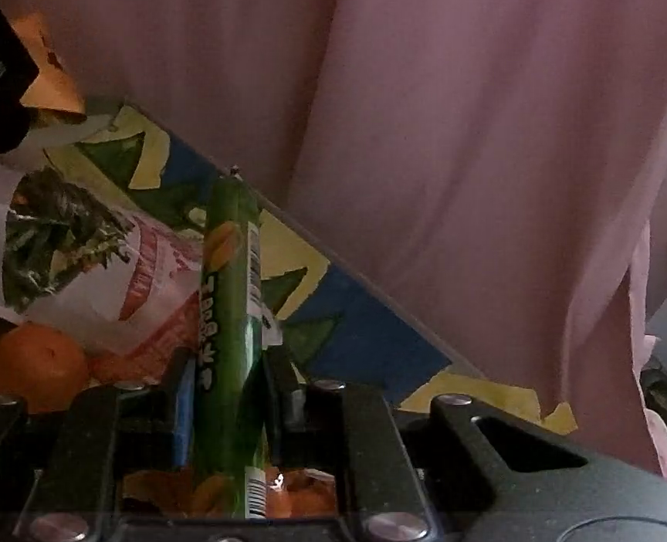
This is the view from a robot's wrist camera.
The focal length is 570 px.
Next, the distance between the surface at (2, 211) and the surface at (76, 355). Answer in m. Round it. I get 0.06 m.
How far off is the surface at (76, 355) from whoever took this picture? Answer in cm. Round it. Roughly 17 cm.
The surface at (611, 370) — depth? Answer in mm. Somewhere near 369 mm.
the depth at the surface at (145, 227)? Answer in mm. It's about 226 mm away.
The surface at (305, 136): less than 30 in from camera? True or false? true
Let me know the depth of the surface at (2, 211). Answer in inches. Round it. The camera is 7 in from the surface at (2, 211).
